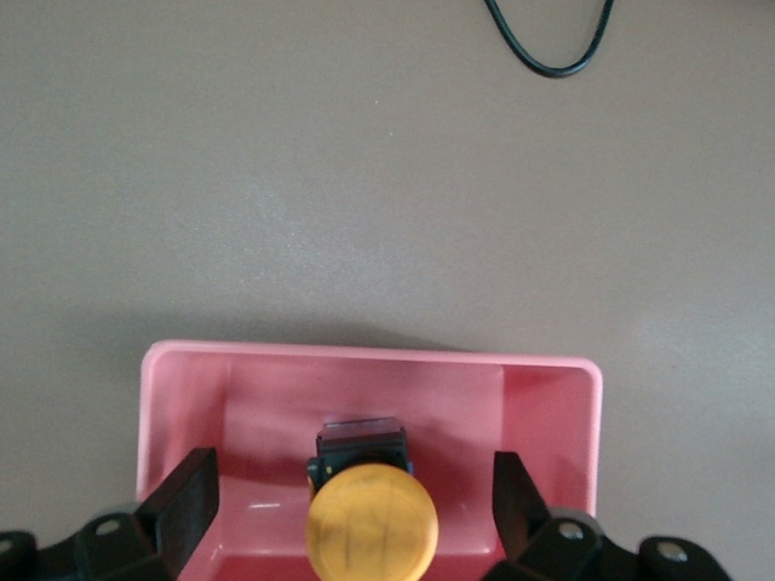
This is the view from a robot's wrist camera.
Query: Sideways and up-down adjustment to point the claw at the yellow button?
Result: right by 5mm, down by 2mm
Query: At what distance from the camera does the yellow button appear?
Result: about 133mm
